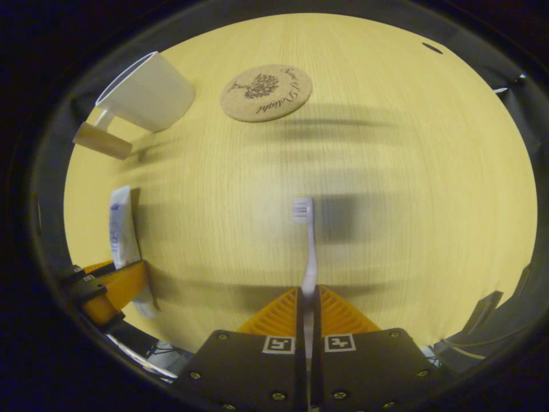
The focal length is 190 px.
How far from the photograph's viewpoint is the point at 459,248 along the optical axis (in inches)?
4.05

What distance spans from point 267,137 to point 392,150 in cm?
10.5

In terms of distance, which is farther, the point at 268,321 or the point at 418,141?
the point at 418,141

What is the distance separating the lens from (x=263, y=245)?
136mm

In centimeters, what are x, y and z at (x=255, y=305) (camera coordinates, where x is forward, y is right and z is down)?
(13.4, -1.9, 9.4)

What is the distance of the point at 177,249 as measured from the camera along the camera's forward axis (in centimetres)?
14.9

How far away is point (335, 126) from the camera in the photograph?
132 mm

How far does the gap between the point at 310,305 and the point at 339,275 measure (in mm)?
35

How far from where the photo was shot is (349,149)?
129 millimetres

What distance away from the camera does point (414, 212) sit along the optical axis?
0.381 ft

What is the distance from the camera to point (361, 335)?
0.06 m

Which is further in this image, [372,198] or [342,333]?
[372,198]

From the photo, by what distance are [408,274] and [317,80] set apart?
8.75 inches

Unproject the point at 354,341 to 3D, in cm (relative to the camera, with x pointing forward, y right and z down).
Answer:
(5.4, 3.1, 6.8)

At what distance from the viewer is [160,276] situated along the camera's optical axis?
0.501 ft

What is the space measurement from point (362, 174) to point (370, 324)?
0.386ft

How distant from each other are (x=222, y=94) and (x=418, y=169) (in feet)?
0.67

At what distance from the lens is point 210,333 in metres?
0.14

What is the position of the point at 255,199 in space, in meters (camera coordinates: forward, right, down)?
(0.139, -0.014, -0.005)

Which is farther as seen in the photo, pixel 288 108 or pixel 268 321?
pixel 288 108

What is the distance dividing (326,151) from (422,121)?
0.11m
